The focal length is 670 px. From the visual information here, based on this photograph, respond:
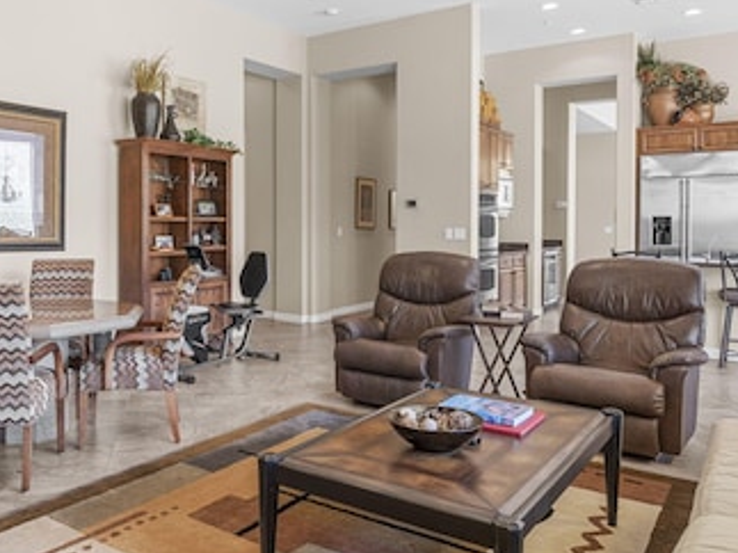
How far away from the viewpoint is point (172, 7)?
6099 millimetres

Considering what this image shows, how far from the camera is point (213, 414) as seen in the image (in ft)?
14.6

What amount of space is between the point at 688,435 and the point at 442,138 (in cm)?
399

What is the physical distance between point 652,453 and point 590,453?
1426 millimetres

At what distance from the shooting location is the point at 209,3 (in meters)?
6.53

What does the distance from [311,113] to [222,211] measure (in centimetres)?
206

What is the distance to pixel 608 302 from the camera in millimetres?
4511

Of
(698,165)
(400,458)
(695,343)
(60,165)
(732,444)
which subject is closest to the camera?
(400,458)

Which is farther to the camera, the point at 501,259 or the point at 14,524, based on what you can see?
the point at 501,259

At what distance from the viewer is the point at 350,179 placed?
8958mm

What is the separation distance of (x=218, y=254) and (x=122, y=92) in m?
1.85

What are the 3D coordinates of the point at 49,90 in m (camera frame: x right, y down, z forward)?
(-2.60, -1.50, 5.04)

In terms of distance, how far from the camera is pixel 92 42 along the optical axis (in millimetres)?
5362

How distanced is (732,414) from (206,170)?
4668 mm

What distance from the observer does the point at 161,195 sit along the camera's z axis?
20.0ft

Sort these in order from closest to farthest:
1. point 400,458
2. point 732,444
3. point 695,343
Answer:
point 400,458 → point 732,444 → point 695,343

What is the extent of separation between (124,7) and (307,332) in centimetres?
394

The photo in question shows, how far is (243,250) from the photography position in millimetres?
7477

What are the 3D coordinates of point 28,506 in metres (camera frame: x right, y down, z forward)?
(-1.54, 1.03, 2.96)

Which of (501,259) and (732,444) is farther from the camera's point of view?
(501,259)

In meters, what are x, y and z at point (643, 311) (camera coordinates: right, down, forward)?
(1.62, 0.19, 4.43)

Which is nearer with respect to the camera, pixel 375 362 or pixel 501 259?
pixel 375 362

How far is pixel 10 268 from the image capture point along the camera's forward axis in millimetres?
4879
